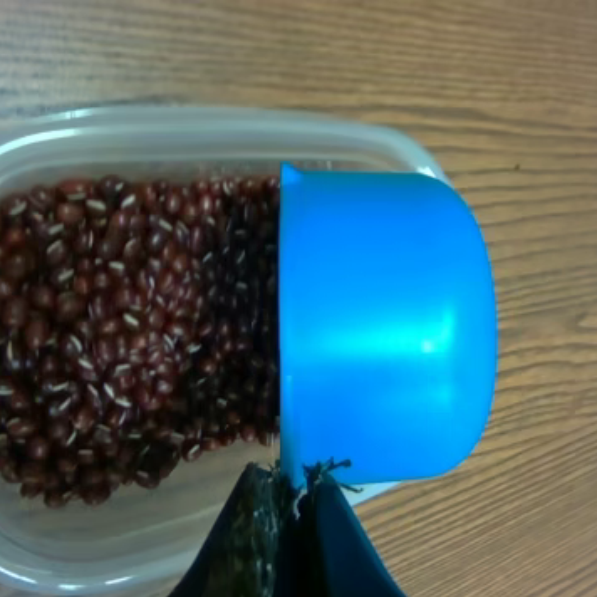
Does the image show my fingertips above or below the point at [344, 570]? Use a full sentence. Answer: The fingertips appear above the point at [344, 570] in the image.
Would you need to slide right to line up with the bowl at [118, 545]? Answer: nope
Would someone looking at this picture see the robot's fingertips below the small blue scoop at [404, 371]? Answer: Yep.
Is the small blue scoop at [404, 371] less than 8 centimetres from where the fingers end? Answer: yep
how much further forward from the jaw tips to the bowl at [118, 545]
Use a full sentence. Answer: The bowl at [118, 545] lies ahead of the gripper tips, along the gripper axis, by 0.075 metres.
